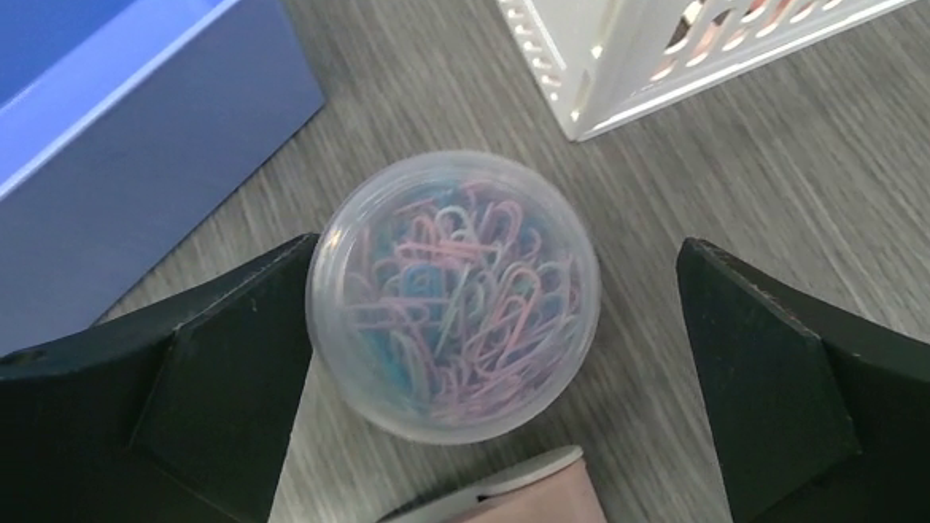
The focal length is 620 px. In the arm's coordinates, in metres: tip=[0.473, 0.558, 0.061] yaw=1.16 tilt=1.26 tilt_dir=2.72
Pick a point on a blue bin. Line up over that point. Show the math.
Blue bin: at (156, 77)
Spot straight below the gripper: (499, 254)
Offset right in the image ≈ -0.072 m
Offset up in the image ≈ 0.027 m
Image right, in the arm's axes = (cos(yaw), sin(yaw)) = (cos(1.16), sin(1.16)) = (0.399, 0.917)
Image up, in the arm's axes = (-sin(yaw), cos(yaw)) = (-0.917, 0.399)
Move = offset right * image right + offset up * image up = -0.072 * (0.399, 0.917) + 0.027 * (-0.917, 0.399) = (-0.053, -0.055) m
Target = tip + move = (0.473, 0.558) + (-0.053, -0.055) = (0.420, 0.503) m
Length of the move = sqrt((-0.053)^2 + (-0.055)^2) = 0.076 m
Lined up already (within 0.02 m)? 0.076 >= 0.02, so no
